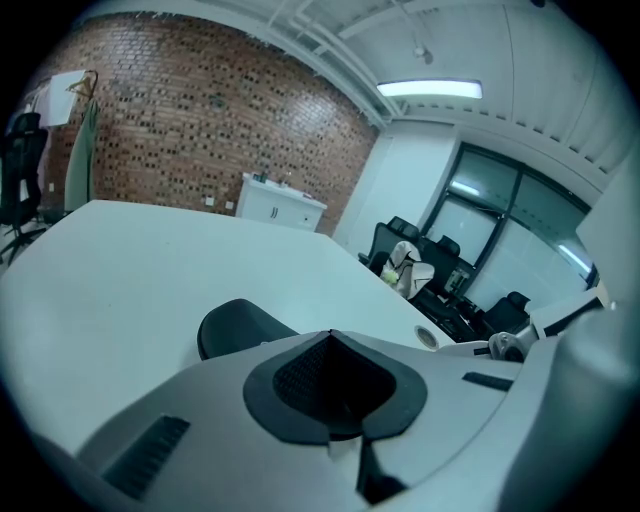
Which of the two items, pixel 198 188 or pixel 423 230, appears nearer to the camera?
pixel 198 188

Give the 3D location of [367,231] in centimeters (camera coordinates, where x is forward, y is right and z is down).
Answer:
(234.0, 65.7, -40.0)

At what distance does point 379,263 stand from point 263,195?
133.1 centimetres

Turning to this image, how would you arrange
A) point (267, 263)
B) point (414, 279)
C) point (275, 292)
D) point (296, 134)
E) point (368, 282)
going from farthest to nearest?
point (296, 134) → point (414, 279) → point (368, 282) → point (267, 263) → point (275, 292)

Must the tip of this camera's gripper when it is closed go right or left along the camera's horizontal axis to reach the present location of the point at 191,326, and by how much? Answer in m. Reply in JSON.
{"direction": "left", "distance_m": 0.151}

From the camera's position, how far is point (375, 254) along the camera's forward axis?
1378mm

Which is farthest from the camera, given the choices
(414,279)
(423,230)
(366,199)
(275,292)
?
(366,199)

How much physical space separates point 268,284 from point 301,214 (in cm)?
165.8

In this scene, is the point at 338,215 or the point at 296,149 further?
the point at 338,215

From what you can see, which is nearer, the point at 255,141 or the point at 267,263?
the point at 267,263

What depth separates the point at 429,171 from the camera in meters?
1.64

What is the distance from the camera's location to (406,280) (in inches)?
42.14

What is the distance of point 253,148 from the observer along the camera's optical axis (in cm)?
144.6

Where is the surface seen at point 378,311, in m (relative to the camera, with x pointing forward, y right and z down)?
(0.296, 0.109, 0.114)

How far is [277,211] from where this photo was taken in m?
1.59

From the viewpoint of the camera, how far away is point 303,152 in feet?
5.88

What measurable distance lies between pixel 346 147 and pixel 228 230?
2.47 meters

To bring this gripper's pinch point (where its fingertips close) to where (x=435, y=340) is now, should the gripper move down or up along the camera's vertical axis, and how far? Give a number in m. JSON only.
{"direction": "down", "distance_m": 0.131}

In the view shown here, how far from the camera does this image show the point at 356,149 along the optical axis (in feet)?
7.14

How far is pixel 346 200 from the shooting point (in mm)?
2657

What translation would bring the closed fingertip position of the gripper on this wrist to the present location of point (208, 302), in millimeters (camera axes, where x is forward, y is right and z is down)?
(47, -154, 4)

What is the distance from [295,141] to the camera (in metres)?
1.66

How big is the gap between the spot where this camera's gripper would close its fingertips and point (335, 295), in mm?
180

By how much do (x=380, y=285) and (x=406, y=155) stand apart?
240.3 cm

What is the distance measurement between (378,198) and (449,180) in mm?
1103

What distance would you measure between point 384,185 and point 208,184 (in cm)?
239.4

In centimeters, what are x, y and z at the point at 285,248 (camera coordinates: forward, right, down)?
(36.8, -10.1, -2.0)
